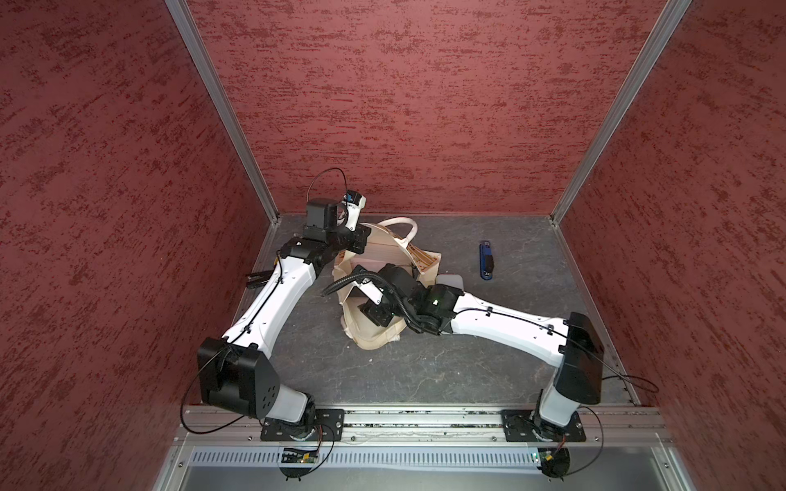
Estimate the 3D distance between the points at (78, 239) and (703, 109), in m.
1.281
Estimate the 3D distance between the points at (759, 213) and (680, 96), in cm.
34.2
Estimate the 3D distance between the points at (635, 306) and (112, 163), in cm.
131.0
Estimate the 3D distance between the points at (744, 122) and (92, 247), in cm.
126.6
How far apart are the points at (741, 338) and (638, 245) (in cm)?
31.3
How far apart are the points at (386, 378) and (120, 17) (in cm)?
99.8
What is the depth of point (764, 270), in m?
0.553
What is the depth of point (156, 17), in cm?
67.8
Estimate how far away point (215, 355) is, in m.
0.413
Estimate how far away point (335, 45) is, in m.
0.776
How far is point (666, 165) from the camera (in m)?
0.760
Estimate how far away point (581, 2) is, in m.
0.712
